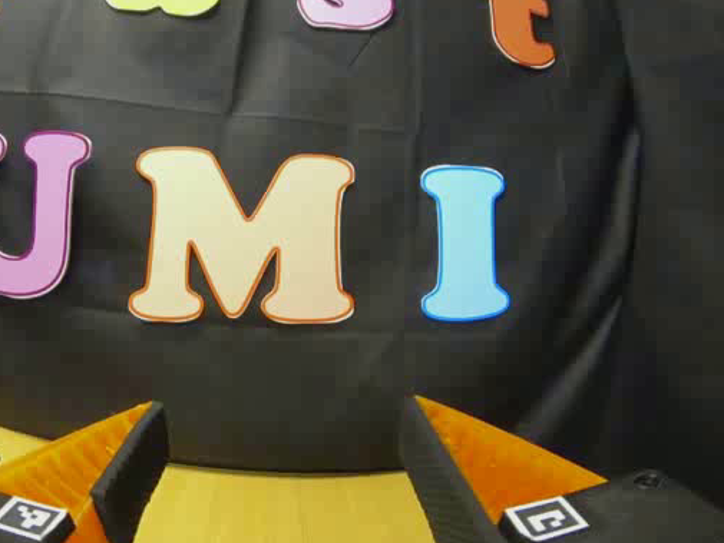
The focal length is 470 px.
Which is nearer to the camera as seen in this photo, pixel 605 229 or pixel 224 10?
pixel 224 10

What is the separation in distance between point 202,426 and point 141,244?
330 millimetres

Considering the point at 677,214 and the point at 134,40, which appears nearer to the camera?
the point at 134,40

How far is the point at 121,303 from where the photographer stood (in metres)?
0.586

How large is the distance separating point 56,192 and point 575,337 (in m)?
0.873

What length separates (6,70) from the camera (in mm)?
484

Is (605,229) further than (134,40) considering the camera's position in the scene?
Yes

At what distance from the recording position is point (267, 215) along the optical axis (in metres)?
0.610

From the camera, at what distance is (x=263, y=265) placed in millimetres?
618

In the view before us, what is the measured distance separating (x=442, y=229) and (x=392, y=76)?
0.881ft

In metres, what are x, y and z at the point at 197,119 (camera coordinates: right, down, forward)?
(-0.222, -0.233, 0.562)

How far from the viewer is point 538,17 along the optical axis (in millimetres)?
658

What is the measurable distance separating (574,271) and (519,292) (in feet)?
0.389

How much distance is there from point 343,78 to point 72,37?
1.405ft

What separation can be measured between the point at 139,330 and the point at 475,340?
1.653ft

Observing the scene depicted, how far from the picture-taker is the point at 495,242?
0.691m

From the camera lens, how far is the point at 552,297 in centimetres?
72.7

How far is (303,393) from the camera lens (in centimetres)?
66.2

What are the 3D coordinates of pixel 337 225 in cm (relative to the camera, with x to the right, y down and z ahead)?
(-3.3, -7.2, 63.0)

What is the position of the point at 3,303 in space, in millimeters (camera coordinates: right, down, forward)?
(-539, 78, 546)

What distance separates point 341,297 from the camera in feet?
2.125
